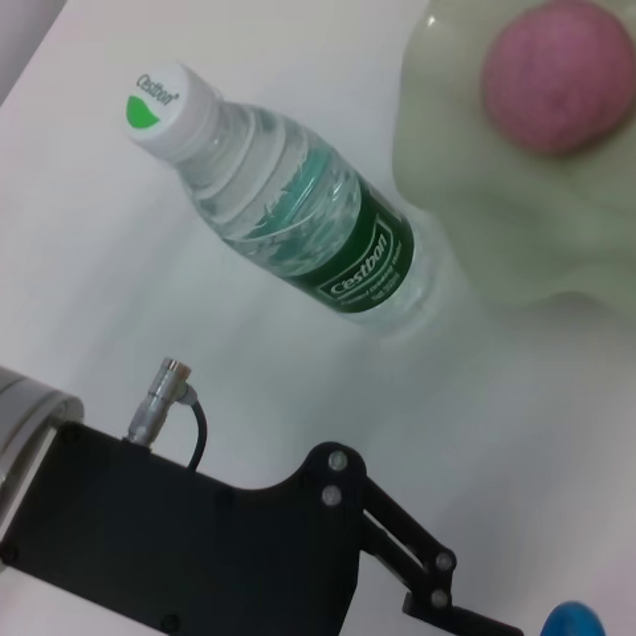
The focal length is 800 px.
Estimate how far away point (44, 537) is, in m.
0.21
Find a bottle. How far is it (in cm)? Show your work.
Position in the image: (290, 219)
Opposite edges: (236, 251), (319, 135)
Size in pixels = √((319 - 236)² + (251 - 135)²) = 143 px
Physical size ≈ 5.8 cm
Depth = focal length · physical size / size in pixels = 800 · 5.8 / 143 = 32.4 cm
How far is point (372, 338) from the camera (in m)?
0.41
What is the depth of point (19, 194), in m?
0.62
